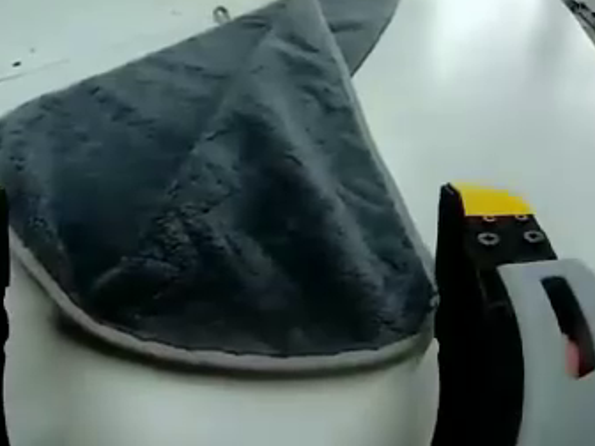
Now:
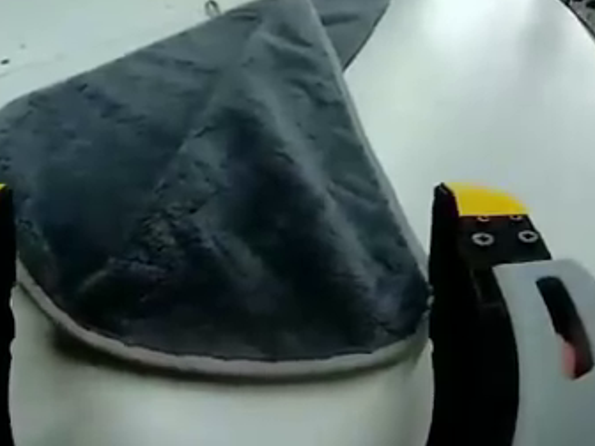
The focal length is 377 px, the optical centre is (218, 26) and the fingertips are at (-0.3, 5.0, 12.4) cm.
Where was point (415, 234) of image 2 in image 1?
[420, 236]
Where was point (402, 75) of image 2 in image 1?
[408, 81]
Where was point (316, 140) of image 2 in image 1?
[324, 145]
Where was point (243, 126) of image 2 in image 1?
[253, 130]
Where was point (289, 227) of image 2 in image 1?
[299, 228]
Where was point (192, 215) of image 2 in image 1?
[204, 214]
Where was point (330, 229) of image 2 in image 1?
[337, 229]
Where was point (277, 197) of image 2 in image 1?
[287, 200]
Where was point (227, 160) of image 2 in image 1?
[239, 162]
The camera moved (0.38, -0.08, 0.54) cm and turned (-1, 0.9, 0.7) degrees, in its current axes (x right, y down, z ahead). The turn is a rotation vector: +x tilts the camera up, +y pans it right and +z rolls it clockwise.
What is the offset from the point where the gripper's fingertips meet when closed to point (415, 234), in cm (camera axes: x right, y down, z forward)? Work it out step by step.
Match in image 1: (420, 236)
Lens distortion: too large to triangulate
Estimated depth: about 14.6 cm
Right of the camera: about 9.7 cm
Down from the camera: about 10.3 cm
From the fingertips = (right, down, depth) - fingertips = (9.7, 10.3, 14.6) - (-0.3, 5.0, 12.4) = (10.0, 5.3, 2.2) cm
If I closed now, would that point be between the fingertips? no
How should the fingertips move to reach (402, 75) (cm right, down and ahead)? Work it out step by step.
Match in image 1: (408, 81)
Lens distortion: too large to triangulate
Estimated depth: about 31.5 cm
Right of the camera: about 17.0 cm
Down from the camera: about 4.5 cm
From the fingertips = (right, down, depth) - fingertips = (17.0, 4.5, 31.5) - (-0.3, 5.0, 12.4) = (17.3, -0.5, 19.1) cm
If I closed now, would that point be between the fingertips? no
